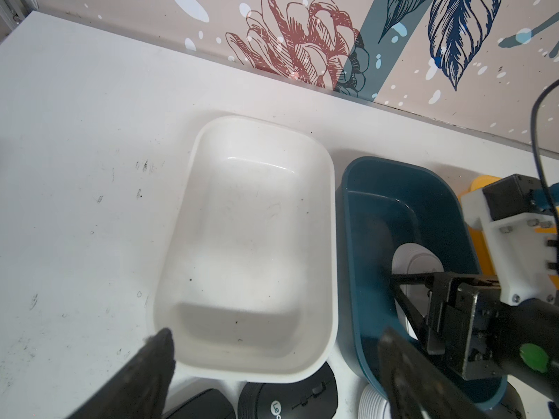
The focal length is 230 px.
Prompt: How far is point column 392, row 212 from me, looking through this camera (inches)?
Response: Approx. 14.0in

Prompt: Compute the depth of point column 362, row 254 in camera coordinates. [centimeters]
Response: Approx. 31.7cm

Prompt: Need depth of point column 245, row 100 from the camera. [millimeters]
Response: Approx. 382mm

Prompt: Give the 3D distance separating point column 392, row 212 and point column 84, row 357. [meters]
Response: Approx. 0.393m

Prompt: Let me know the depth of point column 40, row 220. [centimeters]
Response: Approx. 24.5cm

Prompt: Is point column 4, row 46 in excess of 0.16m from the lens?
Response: Yes

